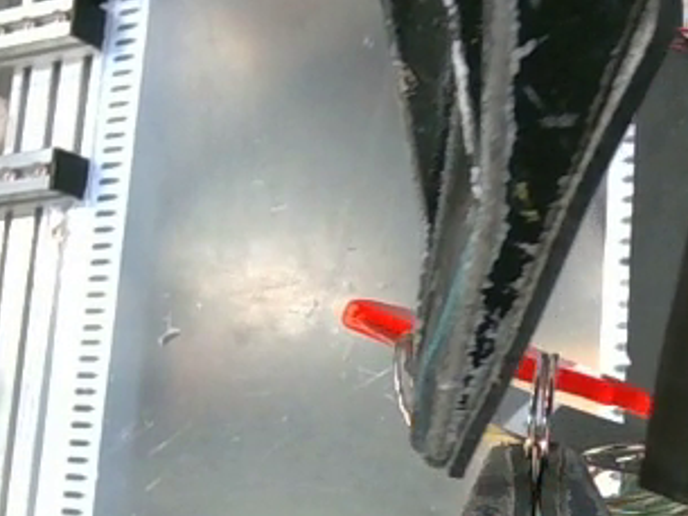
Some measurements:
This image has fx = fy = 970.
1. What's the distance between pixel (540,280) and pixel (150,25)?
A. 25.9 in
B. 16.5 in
A
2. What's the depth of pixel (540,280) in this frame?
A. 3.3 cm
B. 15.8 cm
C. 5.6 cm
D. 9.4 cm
D
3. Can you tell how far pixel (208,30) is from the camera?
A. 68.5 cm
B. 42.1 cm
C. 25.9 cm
A
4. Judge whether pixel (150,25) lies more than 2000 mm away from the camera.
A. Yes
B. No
B
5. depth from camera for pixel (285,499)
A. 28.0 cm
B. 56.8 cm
B
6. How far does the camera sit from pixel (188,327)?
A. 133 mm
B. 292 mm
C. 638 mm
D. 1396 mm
C
